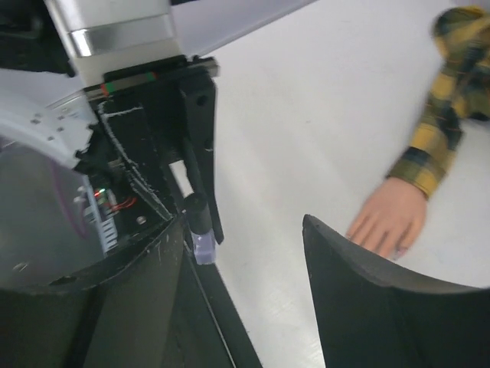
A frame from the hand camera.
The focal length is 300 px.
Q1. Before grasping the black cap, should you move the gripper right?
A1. No

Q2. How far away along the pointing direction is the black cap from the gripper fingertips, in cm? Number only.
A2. 2.8

